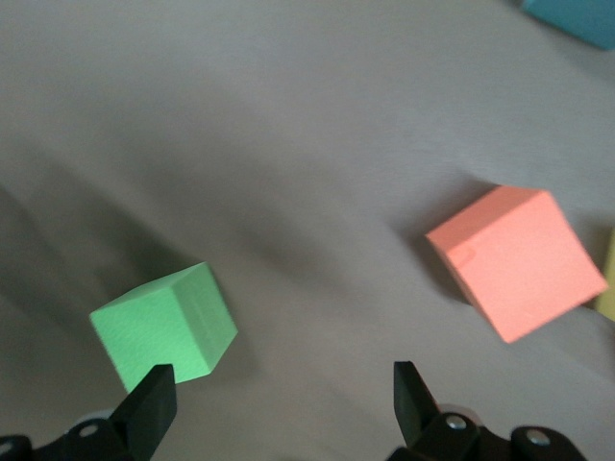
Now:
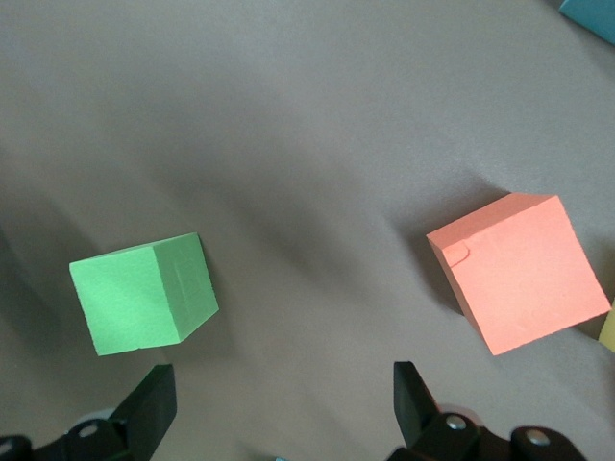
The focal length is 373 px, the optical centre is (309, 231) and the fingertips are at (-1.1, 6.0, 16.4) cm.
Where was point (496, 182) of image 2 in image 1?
[485, 177]
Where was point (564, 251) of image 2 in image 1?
[559, 240]
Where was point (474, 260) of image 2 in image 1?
[478, 259]
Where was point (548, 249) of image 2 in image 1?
[544, 240]
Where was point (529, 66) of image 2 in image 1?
[503, 65]
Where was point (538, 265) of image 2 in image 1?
[537, 256]
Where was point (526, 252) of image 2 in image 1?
[524, 245]
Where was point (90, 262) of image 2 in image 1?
[111, 309]
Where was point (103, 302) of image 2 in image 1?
[129, 346]
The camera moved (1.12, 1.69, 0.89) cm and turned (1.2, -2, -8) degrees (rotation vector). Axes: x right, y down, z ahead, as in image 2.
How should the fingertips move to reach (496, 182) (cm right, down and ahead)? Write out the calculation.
Match in image 1: (485, 177)
Lens distortion: small
Corrected for the turn = (485, 177) rotated by (-1.2, 2, 8) degrees = (506, 210)
Parallax in y = 210 − 182 = 28 px
Pixels from centre = 210 − 231 = -21 px
Depth = (focal length × move down − pixels from centre × move ahead) / parallax = (373 × 1.69 − (-21) × 0.89) / 28 = (630.37 − (-18.69)) / 28 = 649.06 / 28 = 23.2 cm
Right of the camera = (x − centre x) × depth / focal length = (496 − 309) × 23.2 / 373 = 11.6 cm
Down from the camera = (y − centre y) × depth / focal length = (182 − 231) × 23.2 / 373 = -3.0 cm
From the fingertips = (right, down, depth) − fingertips = (11.6, -3.0, 23.2) − (-1.1, 6.0, 16.4) = (12.7, -9.0, 6.8) cm
Between the fingers? no
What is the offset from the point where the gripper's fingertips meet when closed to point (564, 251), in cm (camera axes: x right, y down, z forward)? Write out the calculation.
Match in image 1: (559, 240)
Lens distortion: small
Corrected for the turn = (559, 240) rotated by (-1.2, 2, 8) degrees = (574, 285)
Parallax in y = 285 − 251 = 34 px
Pixels from centre = 285 − 231 = 54 px
Depth = (focal length × move down − pixels from centre × move ahead) / parallax = (373 × 1.69 − 54 × 0.89) / 34 = (630.37 − 48.06) / 34 = 582.31 / 34 = 17.1 cm
Right of the camera = (x − centre x) × depth / focal length = (564 − 309) × 17.1 / 373 = 11.7 cm
Down from the camera = (y − centre y) × depth / focal length = (251 − 231) × 17.1 / 373 = 0.9 cm
From the fingertips = (right, down, depth) − fingertips = (11.7, 0.9, 17.1) − (-1.1, 6.0, 16.4) = (12.8, -5.1, 0.7) cm
Between the fingers? no
